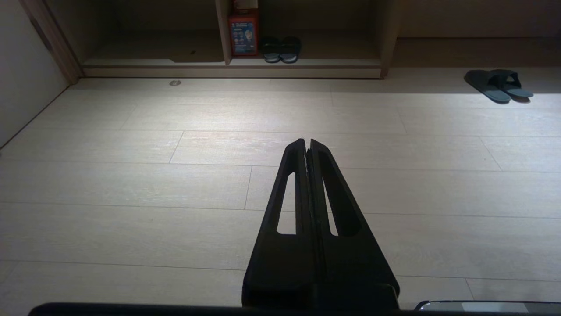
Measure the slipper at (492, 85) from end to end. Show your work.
Actual span ≈ 23.5 cm
Opposite edges: (471, 70), (510, 98)
Span in the image = sqrt((510 - 471)^2 + (98 - 70)^2) = 48 px
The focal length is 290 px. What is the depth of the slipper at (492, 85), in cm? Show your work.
Distance = focal length * actual span / span in the image = 290 * 23.5 / 48 = 142.0 cm
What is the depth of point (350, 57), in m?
1.499
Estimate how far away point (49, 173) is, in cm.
104.1
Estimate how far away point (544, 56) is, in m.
1.606
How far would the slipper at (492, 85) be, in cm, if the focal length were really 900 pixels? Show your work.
Distance = focal length * actual span / span in the image = 900 * 23.5 / 48 = 440.6 cm
